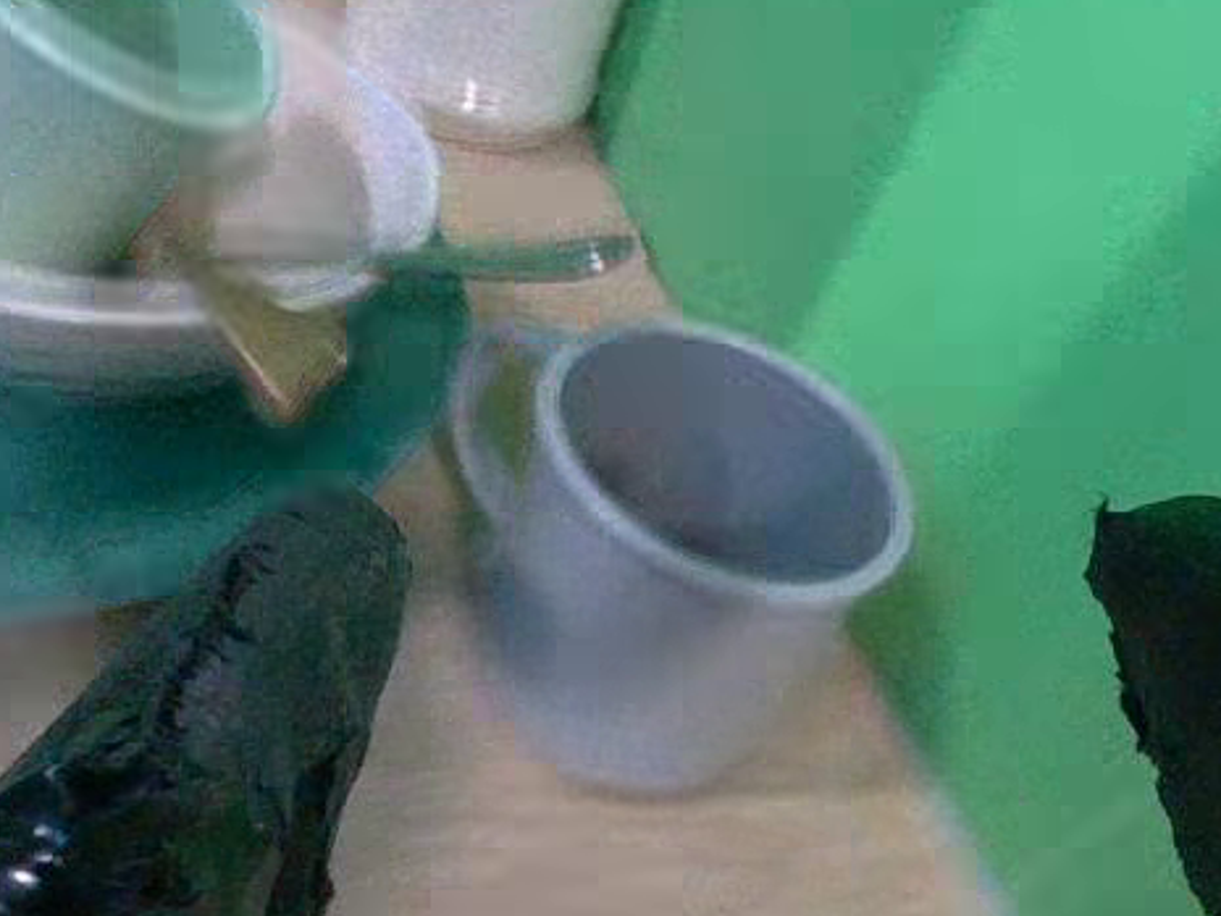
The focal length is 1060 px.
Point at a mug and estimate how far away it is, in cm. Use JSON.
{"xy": [631, 678], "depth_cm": 20.8}
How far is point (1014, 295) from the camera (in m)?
0.237
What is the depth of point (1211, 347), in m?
0.197
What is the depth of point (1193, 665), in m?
0.085
